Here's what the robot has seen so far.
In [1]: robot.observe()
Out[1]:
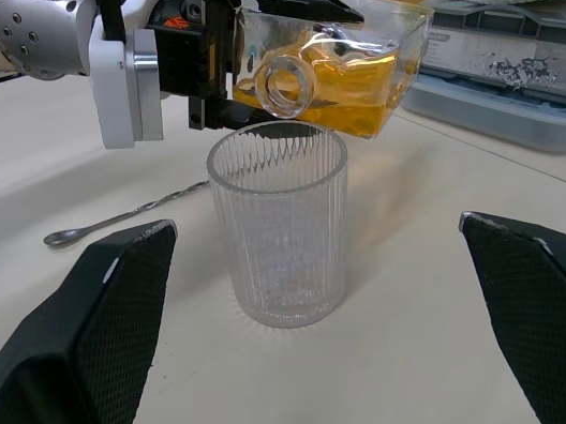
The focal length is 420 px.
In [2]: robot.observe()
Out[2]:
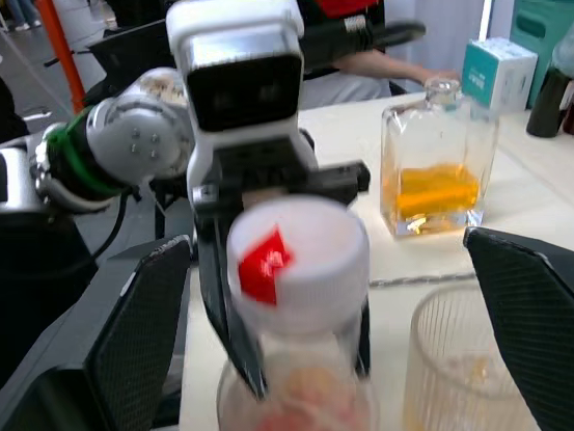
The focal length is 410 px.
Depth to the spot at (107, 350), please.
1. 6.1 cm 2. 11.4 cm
1
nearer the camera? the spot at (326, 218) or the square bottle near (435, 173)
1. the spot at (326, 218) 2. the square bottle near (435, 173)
1
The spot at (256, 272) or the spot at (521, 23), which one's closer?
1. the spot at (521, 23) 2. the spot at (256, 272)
2
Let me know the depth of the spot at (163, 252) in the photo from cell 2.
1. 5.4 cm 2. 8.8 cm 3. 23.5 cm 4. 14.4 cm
2
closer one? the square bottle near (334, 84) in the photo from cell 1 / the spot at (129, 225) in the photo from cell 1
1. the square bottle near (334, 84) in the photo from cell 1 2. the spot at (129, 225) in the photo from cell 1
1
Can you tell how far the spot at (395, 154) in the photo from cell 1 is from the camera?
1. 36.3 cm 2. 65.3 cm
1
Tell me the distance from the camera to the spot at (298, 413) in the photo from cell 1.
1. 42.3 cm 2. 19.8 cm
2
